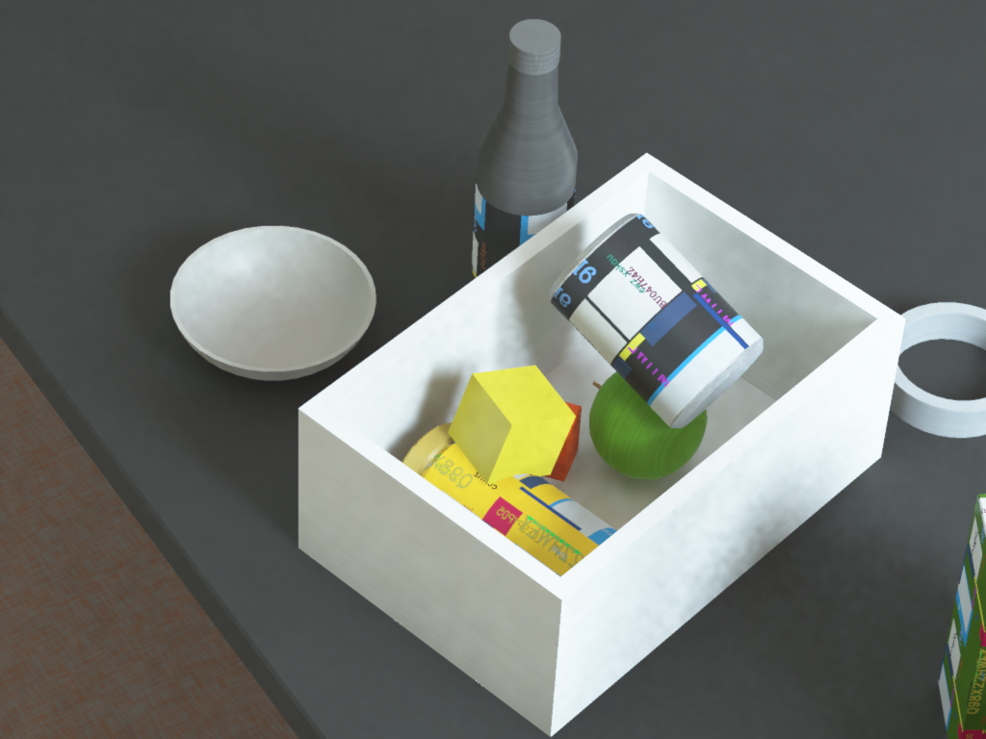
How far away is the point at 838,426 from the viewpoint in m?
2.068

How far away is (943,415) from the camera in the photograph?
2.146 meters

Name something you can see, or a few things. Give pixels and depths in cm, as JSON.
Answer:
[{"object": "can", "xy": [656, 319], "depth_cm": 201.3}, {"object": "cube", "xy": [511, 423], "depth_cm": 199.6}]

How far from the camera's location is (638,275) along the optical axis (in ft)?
6.619

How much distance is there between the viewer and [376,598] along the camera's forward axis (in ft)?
6.704

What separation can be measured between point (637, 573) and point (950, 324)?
0.353 metres

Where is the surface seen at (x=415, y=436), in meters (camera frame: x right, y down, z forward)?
(-0.046, 0.040, 2.089)

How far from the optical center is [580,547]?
6.539 ft

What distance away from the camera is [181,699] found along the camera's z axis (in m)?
3.039

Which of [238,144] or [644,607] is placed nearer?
[644,607]

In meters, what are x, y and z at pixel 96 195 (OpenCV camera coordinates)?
(-0.255, -0.112, 2.275)

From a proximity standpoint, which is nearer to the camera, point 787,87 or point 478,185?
point 478,185

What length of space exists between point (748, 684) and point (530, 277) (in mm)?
276

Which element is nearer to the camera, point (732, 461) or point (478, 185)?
point (732, 461)

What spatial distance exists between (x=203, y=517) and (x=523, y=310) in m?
0.227

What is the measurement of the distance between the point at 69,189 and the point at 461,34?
0.987ft

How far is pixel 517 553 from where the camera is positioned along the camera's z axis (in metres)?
1.922

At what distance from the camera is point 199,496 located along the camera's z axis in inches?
82.72
